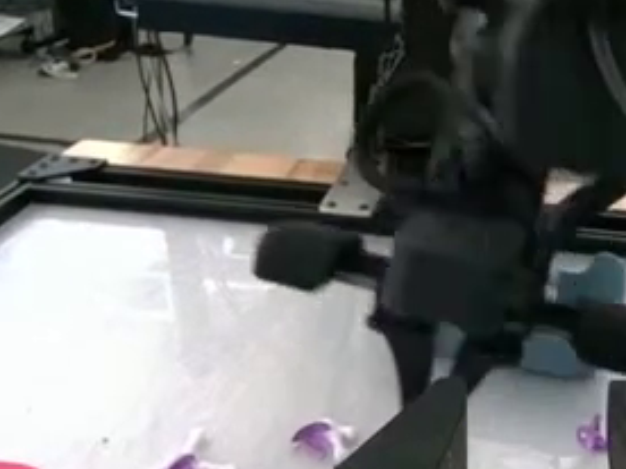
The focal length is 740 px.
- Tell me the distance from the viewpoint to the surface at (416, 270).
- 10.9 inches
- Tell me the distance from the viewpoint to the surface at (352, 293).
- 23.9 inches
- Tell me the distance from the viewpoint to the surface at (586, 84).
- 9.7 inches
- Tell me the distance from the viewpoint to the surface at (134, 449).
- 18.0 inches
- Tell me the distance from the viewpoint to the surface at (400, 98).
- 24.7 inches
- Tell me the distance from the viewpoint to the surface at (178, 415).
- 19.0 inches
